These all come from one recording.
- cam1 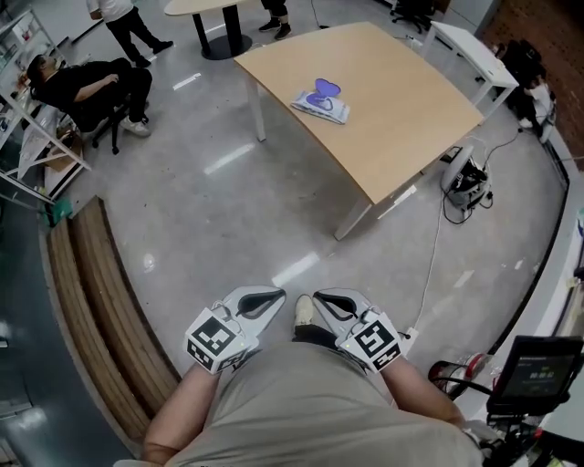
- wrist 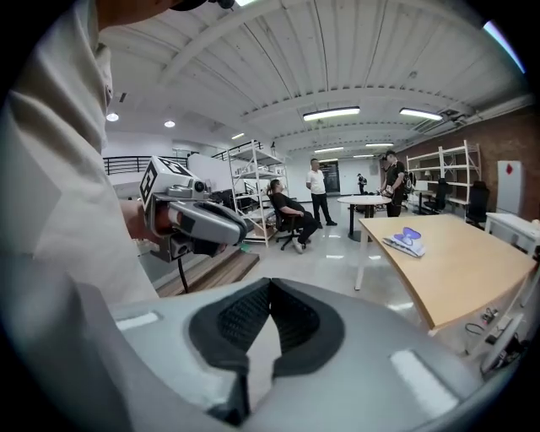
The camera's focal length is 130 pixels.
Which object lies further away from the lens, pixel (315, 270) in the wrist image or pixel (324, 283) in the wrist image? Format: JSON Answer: {"estimate": "pixel (315, 270) in the wrist image"}
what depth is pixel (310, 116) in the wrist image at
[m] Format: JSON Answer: {"estimate_m": 2.30}
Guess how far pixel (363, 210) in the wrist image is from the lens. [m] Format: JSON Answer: {"estimate_m": 3.87}
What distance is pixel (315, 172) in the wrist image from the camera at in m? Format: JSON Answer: {"estimate_m": 3.18}
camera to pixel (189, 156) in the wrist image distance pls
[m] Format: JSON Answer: {"estimate_m": 6.94}
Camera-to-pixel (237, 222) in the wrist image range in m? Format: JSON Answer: {"estimate_m": 0.15}
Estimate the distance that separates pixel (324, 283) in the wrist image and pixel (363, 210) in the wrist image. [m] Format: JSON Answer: {"estimate_m": 3.73}
